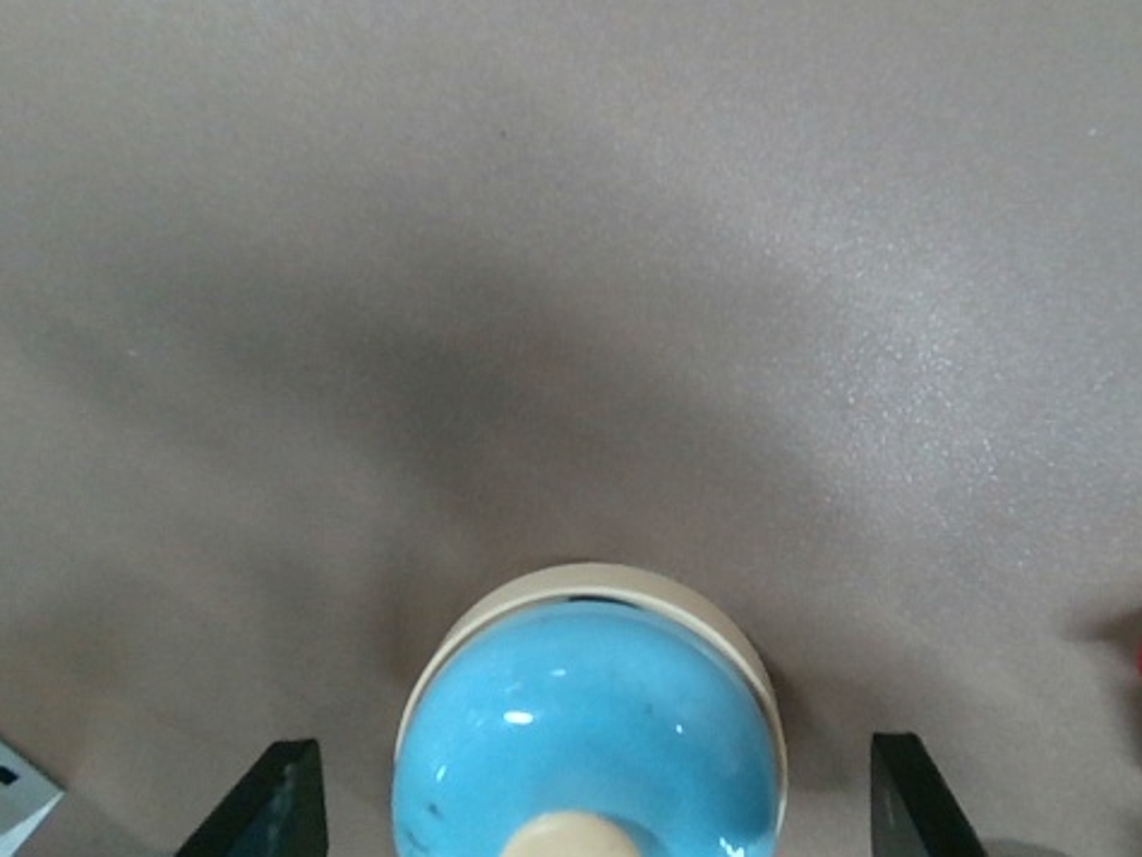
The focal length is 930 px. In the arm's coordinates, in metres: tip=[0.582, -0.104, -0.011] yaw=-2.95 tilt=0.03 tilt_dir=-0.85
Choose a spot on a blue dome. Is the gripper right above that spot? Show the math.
Blue dome: at (586, 704)
Going straight down, the gripper lands at: (597, 752)
Error right in the image ~ 0.002 m
Error up in the image ~ 0.025 m
Image right, in the arm's axes = (cos(yaw), sin(yaw)) = (cos(-2.95), sin(-2.95)) = (-0.982, -0.190)
Image up, in the arm's axes = (-sin(yaw), cos(yaw)) = (0.190, -0.982)
Move = error right * image right + error up * image up = 0.002 * (-0.982, -0.190) + 0.025 * (0.190, -0.982) = (0.003, -0.025) m
Goal = tip + move = (0.582, -0.104) + (0.003, -0.025) = (0.585, -0.129) m
Length of the move = sqrt(0.003**2 + (-0.025)**2) = 0.025 m
Lined up (within 0.02 m)? 0.025 >= 0.02, so no
